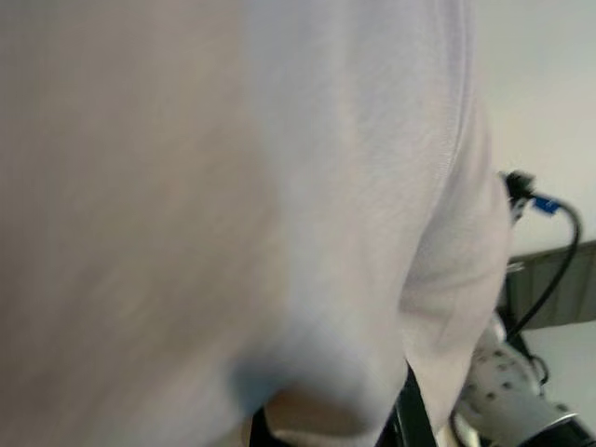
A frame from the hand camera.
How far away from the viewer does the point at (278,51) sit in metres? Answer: 0.078m
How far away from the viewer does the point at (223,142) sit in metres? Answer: 0.073m
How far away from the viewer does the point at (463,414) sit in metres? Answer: 0.259m
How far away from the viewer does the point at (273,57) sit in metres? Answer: 0.077m
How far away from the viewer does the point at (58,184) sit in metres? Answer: 0.081m
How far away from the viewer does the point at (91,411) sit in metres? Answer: 0.083m
